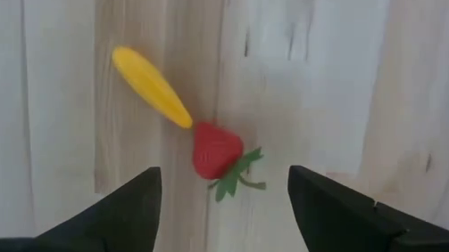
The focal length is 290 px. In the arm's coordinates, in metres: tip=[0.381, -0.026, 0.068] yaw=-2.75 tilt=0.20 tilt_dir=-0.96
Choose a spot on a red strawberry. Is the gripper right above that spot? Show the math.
Red strawberry: pixel (218, 151)
Where the gripper would land: (220, 143)
Offset right in the image ≈ -0.001 m
Offset up in the image ≈ -0.005 m
Image right, in the arm's axes = (cos(yaw), sin(yaw)) = (cos(-2.75), sin(-2.75)) = (-0.924, -0.382)
Image up, in the arm's axes = (-sin(yaw), cos(yaw)) = (0.382, -0.924)
Move = offset right * image right + offset up * image up = -0.001 * (-0.924, -0.382) + (-0.005) * (0.382, -0.924) = (-0.001, 0.005) m
New position = tip + move = (0.381, -0.026) + (-0.001, 0.005) = (0.380, -0.021) m
Distance to move = sqrt((-0.001)^2 + 0.005^2) = 0.005 m
Lined up (within 0.02 m)? 0.005 < 0.02, so yes
